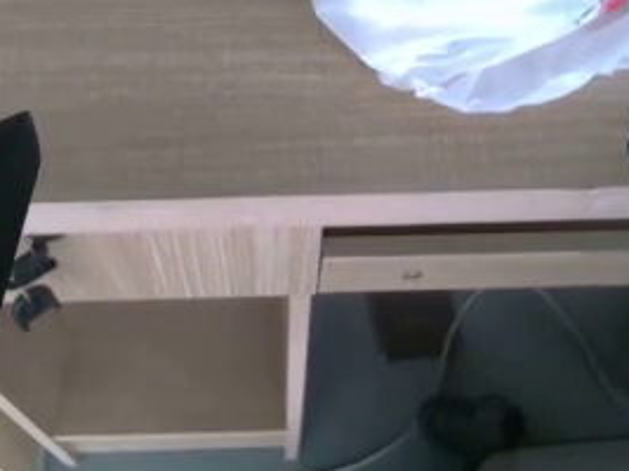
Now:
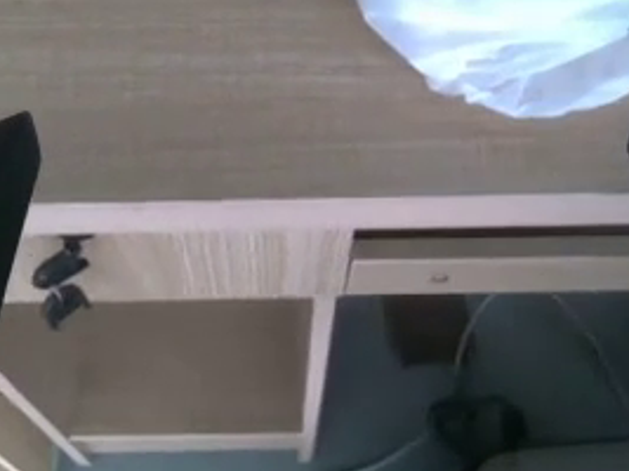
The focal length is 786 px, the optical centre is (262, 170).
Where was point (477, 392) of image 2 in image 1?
[465, 389]
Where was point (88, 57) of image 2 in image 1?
[53, 57]
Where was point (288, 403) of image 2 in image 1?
[272, 402]
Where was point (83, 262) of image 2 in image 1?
[51, 263]
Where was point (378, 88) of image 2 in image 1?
[341, 85]
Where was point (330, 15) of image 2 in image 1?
[296, 13]
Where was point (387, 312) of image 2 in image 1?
[372, 309]
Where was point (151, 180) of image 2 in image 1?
[114, 179]
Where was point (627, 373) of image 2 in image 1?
[613, 367]
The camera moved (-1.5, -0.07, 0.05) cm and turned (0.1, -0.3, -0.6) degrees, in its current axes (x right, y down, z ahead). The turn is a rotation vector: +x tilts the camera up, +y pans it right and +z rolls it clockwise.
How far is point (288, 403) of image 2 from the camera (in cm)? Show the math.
Match in image 1: (272, 402)
Lens distortion: small
Corrected for the turn = (272, 402) rotated by (-0.1, 0.3, 0.6) degrees = (274, 404)
Shift in x = 274 − 288 = -14 px
Pixels from centre = 274 − 262 = 12 px
Depth = (focal length × move right − pixels from centre × move ahead) / shift = (786 × (-1.5) − 12 × 0.05) / (-14) = (-1179 − 0.6) / (-14) = -1179.6 / (-14) = 84.3 cm
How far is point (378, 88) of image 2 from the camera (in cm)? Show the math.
Match in image 1: (341, 85)
Lens distortion: small
Corrected for the turn = (341, 85) rotated by (-0.1, 0.3, 0.6) degrees = (346, 87)
Shift in x = 346 − 378 = -32 px
Pixels from centre = 346 − 262 = 84 px
Depth = (focal length × move right − pixels from centre × move ahead) / shift = (786 × (-1.5) − 84 × 0.05) / (-32) = (-1179 − 4.2) / (-32) = -1183.2 / (-32) = 37.0 cm
